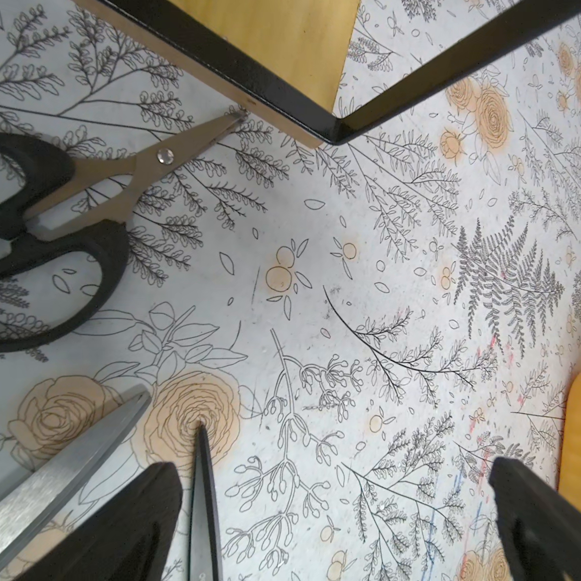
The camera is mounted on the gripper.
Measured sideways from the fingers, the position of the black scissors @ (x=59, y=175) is 3 inches to the left.
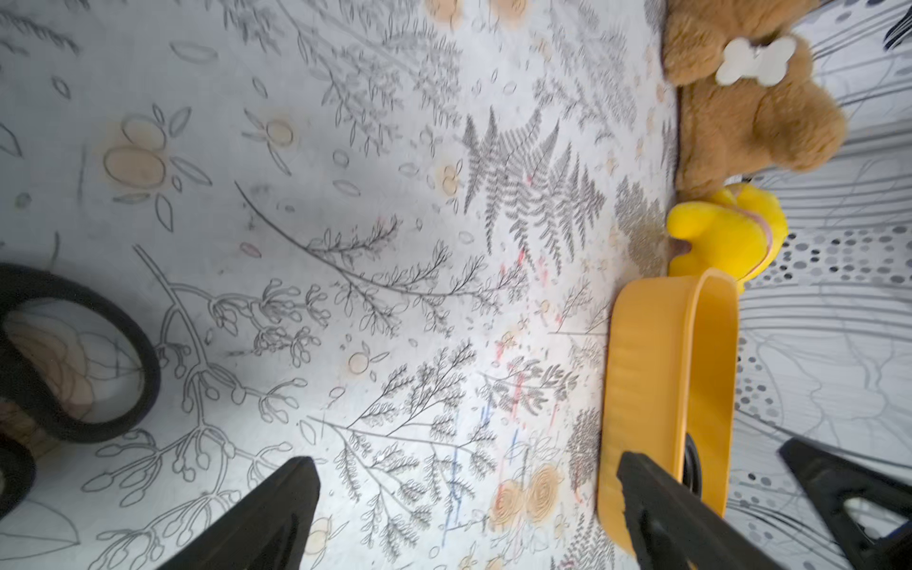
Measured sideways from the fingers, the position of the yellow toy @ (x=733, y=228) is 11 inches to the right.
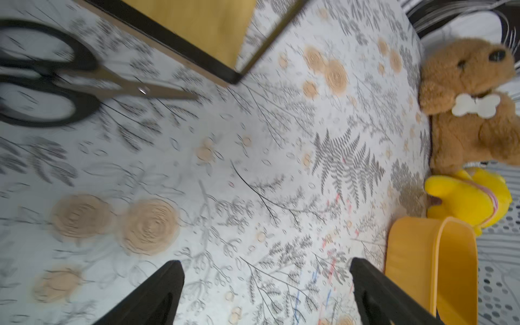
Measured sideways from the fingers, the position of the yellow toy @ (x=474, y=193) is 14 inches to the right.
